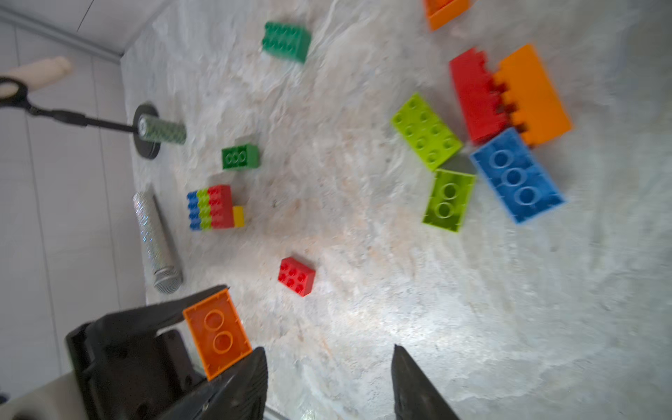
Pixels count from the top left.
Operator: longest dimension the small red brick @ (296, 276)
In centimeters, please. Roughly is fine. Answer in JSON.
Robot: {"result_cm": 5}
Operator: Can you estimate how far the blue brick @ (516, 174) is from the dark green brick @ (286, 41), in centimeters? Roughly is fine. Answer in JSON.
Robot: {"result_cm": 29}
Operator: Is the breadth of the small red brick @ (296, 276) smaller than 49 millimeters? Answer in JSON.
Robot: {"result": true}
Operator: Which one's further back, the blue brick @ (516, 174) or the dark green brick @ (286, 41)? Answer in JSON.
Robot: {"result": "dark green brick"}
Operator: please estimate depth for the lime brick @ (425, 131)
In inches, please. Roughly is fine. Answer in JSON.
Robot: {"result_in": 8}
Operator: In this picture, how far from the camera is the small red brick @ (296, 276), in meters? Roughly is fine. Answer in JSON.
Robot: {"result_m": 0.32}
